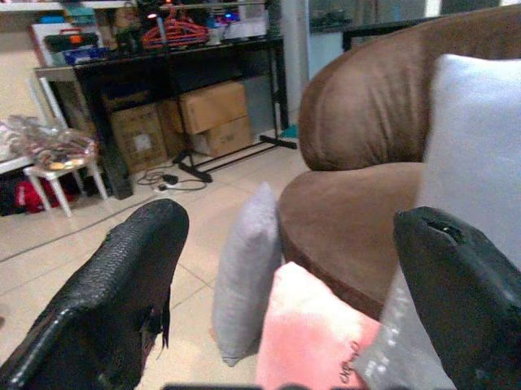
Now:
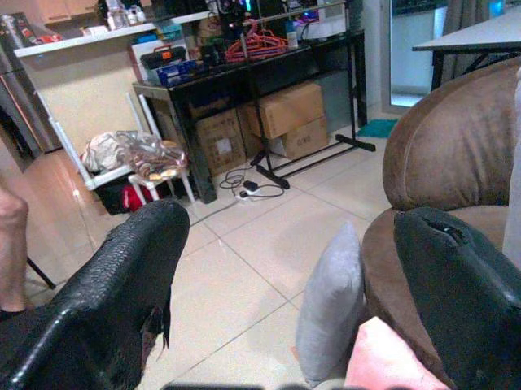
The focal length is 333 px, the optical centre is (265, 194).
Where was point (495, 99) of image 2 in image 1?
[395, 58]
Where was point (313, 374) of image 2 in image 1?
[231, 351]
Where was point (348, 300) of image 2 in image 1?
[263, 252]
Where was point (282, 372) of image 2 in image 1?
[198, 356]
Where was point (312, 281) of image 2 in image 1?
[226, 242]
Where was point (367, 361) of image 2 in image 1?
[283, 306]
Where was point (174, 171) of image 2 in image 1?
[81, 161]
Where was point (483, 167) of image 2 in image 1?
[389, 123]
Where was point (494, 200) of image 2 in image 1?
[401, 156]
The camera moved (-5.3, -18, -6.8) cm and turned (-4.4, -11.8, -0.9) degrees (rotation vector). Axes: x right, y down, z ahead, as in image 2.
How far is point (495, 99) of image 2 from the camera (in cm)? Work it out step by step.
In image 1: (395, 58)
Lens distortion: small
Without the rotation = (395, 58) rotated by (4.4, 11.8, 0.9) degrees = (492, 12)
Disparity in y = 12 - 99 = -87 px
Pixels from centre = 12 - 194 = -182 px
Depth = (focal length * move down - pixels from centre * move ahead) / disparity = (333 * (-18) - (-182) * (-6.8)) / (-87) = (-5994 - 1237.6) / (-87) = -7231.6 / (-87) = 83.1 cm
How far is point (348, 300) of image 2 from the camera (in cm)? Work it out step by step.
In image 1: (263, 252)
Lens distortion: small
Without the rotation = (263, 252) rotated by (4.4, 11.8, 0.9) degrees = (331, 227)
Disparity in y = 227 - 300 = -73 px
Pixels from centre = 227 - 194 = 33 px
Depth = (focal length * move down - pixels from centre * move ahead) / disparity = (333 * (-18) - 33 * (-6.8)) / (-73) = (-5994 - (-224.4)) / (-73) = -5769.6 / (-73) = 79.0 cm
